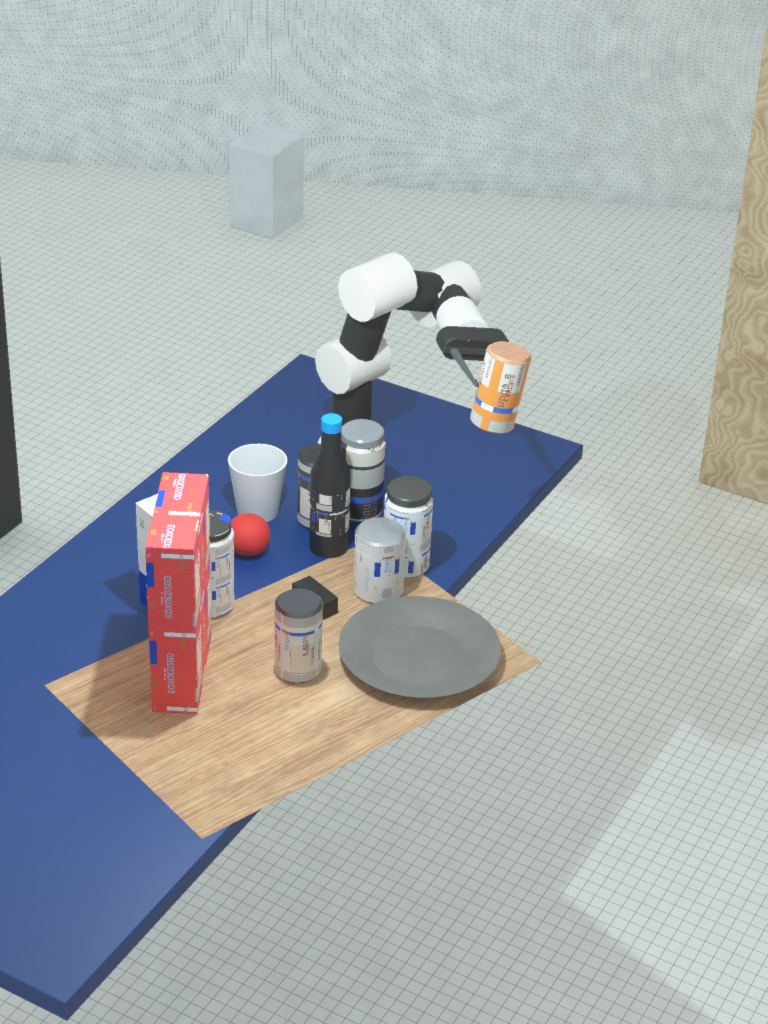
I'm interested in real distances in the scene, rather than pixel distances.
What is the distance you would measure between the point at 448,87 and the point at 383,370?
2868 mm

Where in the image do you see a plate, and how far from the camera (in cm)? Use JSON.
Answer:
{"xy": [419, 646], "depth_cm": 285.2}

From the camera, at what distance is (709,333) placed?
17.538 feet

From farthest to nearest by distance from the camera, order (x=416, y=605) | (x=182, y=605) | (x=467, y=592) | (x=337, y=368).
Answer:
(x=467, y=592), (x=337, y=368), (x=416, y=605), (x=182, y=605)

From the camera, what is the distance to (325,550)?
301.9 cm

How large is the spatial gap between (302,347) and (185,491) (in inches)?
101.32

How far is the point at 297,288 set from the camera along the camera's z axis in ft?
17.96

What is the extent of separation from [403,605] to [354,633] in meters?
0.10

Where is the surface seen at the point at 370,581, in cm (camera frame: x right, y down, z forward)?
(-2.0, 10.2, 291.1)

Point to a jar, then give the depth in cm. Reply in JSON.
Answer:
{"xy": [413, 518], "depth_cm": 292.3}

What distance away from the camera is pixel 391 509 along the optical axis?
9.602 feet

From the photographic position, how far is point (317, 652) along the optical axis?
108.77 inches

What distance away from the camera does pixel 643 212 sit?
19.477 feet

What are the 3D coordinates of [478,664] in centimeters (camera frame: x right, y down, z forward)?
(13.3, 21.5, 281.1)

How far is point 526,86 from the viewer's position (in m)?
5.80

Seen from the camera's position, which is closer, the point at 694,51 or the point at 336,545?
the point at 336,545

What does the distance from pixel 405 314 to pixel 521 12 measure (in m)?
1.00

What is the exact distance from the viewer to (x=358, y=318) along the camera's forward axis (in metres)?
3.02

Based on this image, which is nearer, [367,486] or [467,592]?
[367,486]
